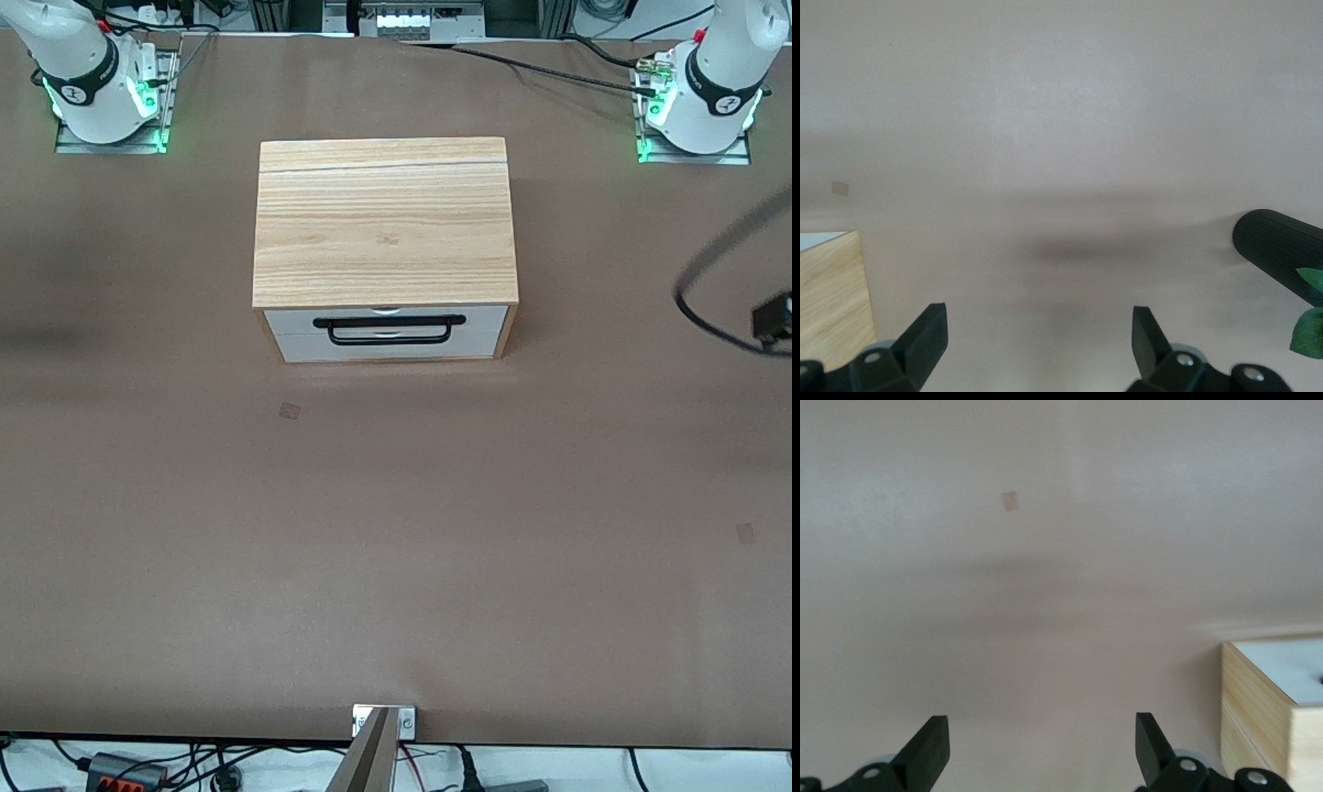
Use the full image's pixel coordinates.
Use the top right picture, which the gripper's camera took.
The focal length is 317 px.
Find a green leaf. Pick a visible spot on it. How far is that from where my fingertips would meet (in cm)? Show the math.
Where the fingertips would meet: at (1042, 312), depth ≈ 16.4 cm
Green leaf: at (1310, 326), depth ≈ 33.5 cm
Forward = object depth - fingertip depth = 33.5 - 16.4 = 17.1 cm
Right of the fingertips ≈ 27.4 cm
Down from the fingertips ≈ 7.8 cm
Total distance = √(forward² + right² + down²) = √(17.1² + 27.4² + 7.8²) = 33.2 cm
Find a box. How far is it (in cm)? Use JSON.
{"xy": [829, 286], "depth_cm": 49.7}
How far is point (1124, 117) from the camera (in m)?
0.521
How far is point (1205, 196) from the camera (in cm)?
54.2
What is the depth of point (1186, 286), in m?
0.573
